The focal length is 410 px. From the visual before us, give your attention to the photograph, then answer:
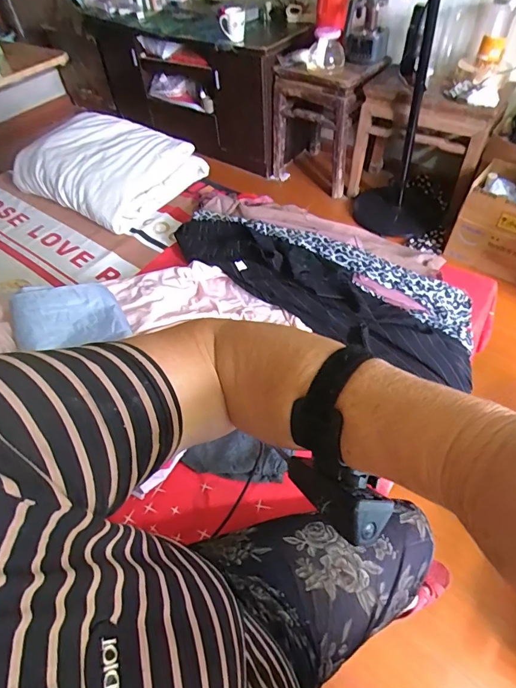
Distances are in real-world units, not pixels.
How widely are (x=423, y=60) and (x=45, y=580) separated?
2077 millimetres

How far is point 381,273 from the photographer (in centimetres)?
93.3

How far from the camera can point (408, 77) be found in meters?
1.874

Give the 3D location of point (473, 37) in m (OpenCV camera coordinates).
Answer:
(0.964, -1.374, 1.847)

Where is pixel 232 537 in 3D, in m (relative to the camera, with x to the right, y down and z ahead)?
(-0.034, 0.257, 0.549)

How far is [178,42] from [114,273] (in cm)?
154.0

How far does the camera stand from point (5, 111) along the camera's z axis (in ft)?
7.416

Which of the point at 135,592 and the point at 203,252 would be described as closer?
the point at 135,592

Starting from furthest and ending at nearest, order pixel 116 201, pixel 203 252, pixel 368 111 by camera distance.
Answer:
pixel 368 111, pixel 116 201, pixel 203 252

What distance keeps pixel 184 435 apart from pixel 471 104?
185.5 cm

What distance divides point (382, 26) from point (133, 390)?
2.325 m

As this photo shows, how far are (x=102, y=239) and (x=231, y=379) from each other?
0.987 meters

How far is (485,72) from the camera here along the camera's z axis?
69.22 inches

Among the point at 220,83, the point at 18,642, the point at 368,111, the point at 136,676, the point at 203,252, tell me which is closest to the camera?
the point at 18,642

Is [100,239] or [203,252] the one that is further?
[100,239]

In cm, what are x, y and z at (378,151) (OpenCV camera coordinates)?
(67.6, -108.4, 231.7)

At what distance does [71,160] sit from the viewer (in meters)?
1.156

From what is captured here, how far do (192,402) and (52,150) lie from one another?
4.017ft

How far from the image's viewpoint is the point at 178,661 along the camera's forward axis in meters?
0.238

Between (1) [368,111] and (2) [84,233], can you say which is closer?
(2) [84,233]

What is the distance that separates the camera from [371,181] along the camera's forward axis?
2524mm

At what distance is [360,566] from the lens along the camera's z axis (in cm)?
52.3

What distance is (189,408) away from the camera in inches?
10.44
